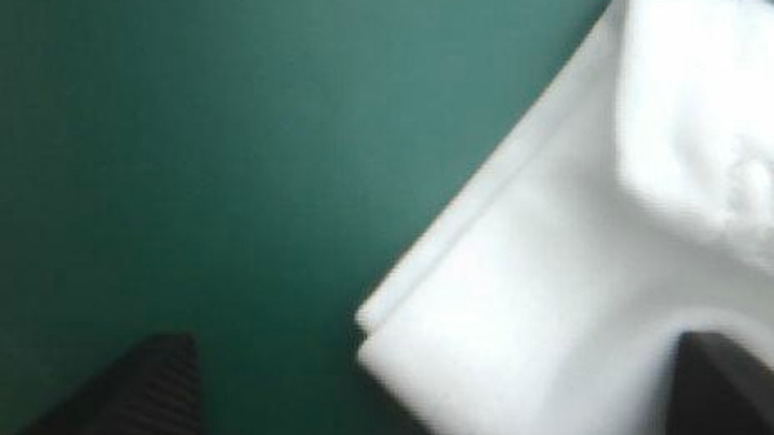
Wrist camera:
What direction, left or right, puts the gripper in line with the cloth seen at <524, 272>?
Right.
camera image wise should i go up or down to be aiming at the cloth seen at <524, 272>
Up.
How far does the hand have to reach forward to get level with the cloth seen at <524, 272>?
0.9 cm.
